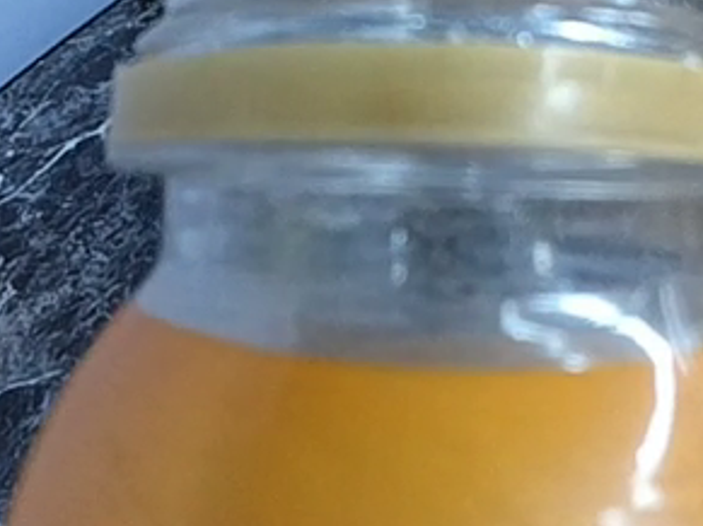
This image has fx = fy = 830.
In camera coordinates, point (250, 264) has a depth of 6 cm.
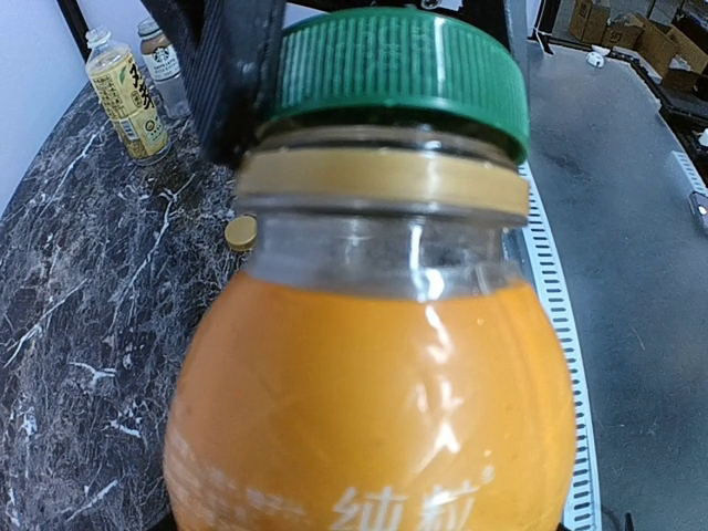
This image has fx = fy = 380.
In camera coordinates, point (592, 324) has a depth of 33 cm.
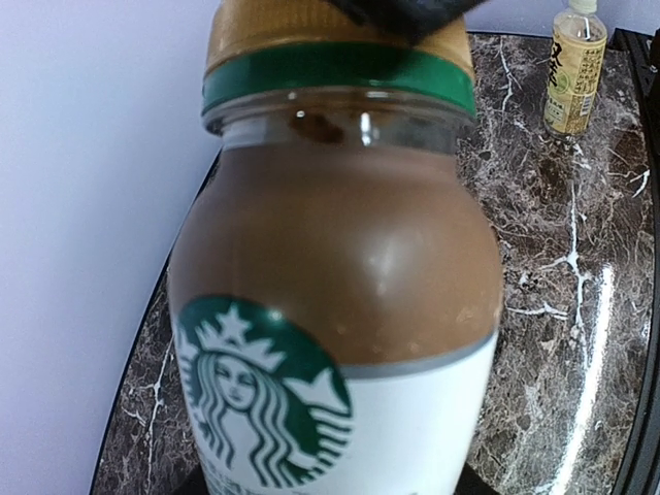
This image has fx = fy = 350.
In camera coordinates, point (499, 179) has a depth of 41 cm.
